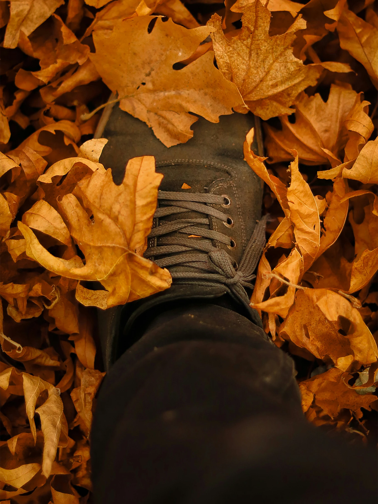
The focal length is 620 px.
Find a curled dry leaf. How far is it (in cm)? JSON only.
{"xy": [160, 72], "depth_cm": 38.9}
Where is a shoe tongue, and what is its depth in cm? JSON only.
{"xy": [186, 186], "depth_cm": 40.9}
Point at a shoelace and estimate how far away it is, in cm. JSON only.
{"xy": [204, 245], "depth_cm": 38.4}
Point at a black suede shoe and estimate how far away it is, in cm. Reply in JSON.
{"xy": [190, 220], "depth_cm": 39.4}
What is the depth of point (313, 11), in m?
0.407
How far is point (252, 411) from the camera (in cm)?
26.8
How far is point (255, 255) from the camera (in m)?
0.400
